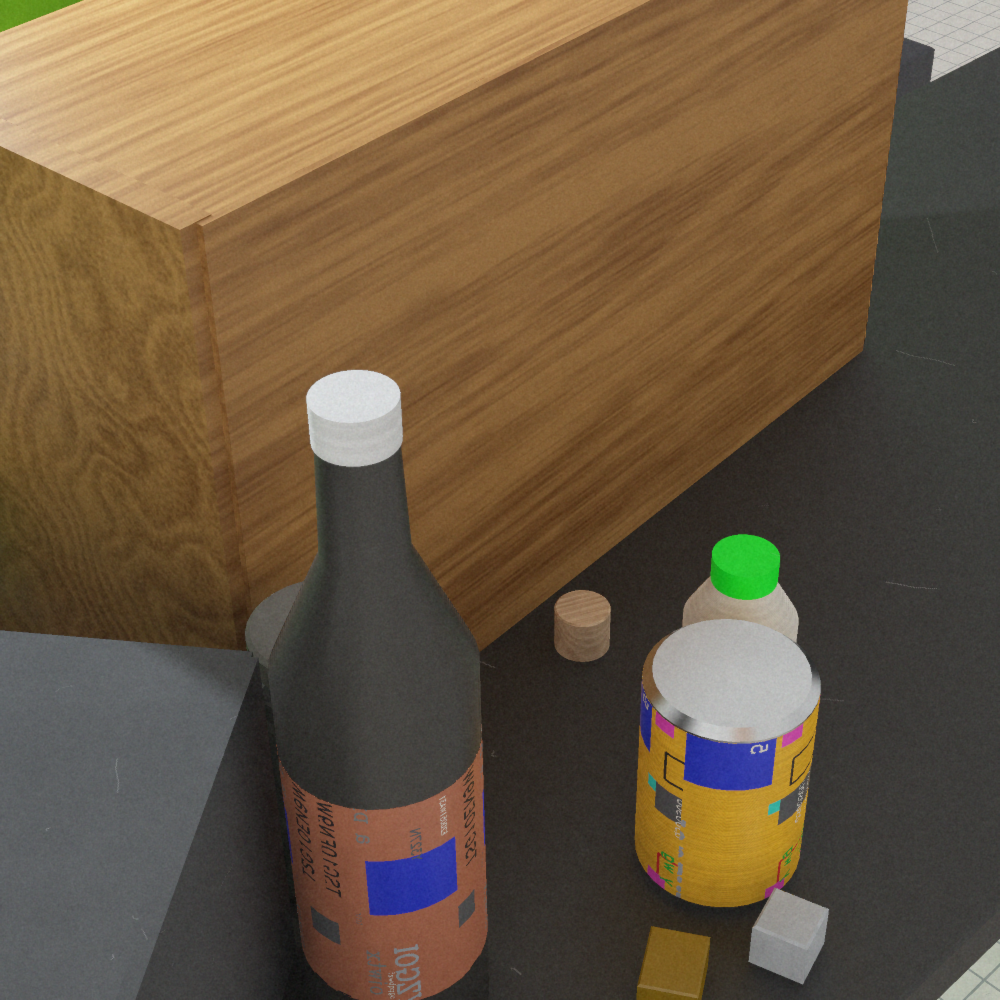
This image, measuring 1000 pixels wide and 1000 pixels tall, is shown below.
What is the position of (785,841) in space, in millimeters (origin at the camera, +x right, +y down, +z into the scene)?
(122, 146, 774)

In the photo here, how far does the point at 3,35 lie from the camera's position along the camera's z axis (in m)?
0.793

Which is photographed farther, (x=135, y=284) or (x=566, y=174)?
(x=566, y=174)

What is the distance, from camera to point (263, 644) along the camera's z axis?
71.9 cm

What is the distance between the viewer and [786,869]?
0.789 metres

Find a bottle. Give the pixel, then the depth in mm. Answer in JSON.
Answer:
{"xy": [379, 730], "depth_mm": 617}

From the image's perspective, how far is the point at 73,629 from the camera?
0.878 metres

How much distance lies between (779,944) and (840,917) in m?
0.048

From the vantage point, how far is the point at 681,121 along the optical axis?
2.867ft

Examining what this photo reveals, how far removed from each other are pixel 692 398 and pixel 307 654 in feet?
1.403

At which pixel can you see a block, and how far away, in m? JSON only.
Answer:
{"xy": [673, 966], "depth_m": 0.741}

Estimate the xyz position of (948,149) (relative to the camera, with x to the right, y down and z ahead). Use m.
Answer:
(0.338, -0.264, 1.363)

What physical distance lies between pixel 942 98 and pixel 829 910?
0.839 metres

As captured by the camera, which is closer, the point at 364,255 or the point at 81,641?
the point at 81,641

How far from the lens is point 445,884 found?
2.216 ft

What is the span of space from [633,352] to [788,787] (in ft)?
0.874

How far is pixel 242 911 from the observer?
678 mm

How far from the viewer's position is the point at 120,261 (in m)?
0.688

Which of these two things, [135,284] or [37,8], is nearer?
[135,284]
